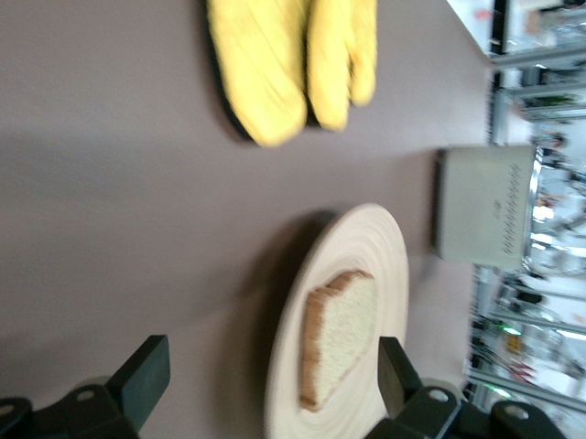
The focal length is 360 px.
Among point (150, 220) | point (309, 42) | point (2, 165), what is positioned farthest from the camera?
point (309, 42)

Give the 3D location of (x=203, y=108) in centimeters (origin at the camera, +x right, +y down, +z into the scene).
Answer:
(-6.1, -7.7, 23.6)

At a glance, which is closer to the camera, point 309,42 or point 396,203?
point 309,42

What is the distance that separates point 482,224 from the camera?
2.237ft

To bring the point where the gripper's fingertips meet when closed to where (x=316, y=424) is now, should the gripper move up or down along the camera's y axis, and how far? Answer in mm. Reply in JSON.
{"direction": "down", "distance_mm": 142}

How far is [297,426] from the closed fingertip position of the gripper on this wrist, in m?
0.200

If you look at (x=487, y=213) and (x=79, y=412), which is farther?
(x=487, y=213)

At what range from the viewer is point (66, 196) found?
0.172 m

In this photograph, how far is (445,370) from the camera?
1.023 m

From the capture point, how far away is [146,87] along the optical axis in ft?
0.659

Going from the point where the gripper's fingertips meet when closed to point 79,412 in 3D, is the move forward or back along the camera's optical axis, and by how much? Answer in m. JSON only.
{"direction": "back", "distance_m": 0.068}

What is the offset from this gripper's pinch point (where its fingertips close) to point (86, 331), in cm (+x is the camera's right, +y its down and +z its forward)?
(-10.0, -0.5, 2.1)

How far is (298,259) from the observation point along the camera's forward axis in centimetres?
34.2

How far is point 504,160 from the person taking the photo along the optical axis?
0.638m

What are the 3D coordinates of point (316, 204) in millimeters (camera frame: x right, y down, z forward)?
(21, -19, 363)

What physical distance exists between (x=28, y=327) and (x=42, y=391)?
3.4 cm

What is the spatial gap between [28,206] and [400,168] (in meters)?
0.500

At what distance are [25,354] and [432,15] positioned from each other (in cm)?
74.3

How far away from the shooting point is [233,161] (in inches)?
10.33

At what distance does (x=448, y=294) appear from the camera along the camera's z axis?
0.957 m

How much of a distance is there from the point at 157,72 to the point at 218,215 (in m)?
0.099

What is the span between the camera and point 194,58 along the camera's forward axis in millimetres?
226

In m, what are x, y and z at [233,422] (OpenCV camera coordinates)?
(-0.051, 0.162, 0.286)

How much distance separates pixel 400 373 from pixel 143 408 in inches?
3.60

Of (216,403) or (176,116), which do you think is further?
(216,403)

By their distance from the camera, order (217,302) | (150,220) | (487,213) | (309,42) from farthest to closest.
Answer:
(487,213) → (309,42) → (217,302) → (150,220)

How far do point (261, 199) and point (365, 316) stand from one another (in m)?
0.189
